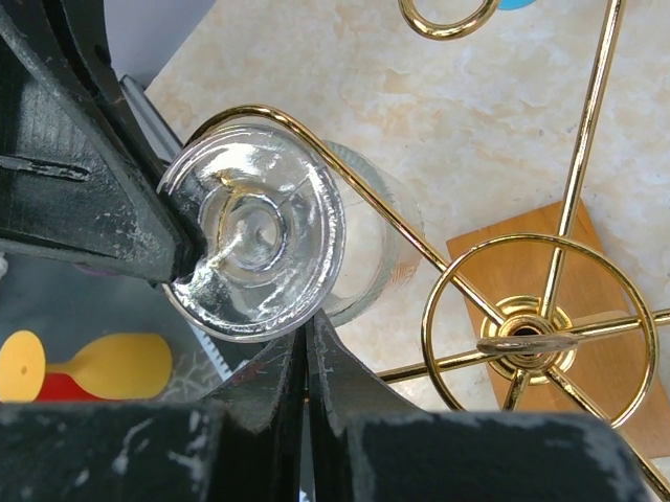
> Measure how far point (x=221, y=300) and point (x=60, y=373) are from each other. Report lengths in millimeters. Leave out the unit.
408
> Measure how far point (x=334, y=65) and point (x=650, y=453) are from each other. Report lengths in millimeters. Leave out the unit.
493
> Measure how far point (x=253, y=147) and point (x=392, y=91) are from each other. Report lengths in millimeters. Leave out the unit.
436
